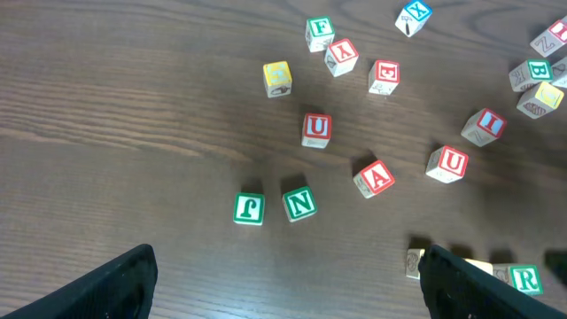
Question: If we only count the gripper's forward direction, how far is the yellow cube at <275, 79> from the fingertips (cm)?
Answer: 28.4 centimetres.

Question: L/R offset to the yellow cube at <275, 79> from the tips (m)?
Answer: It comes to 0.011 metres left.

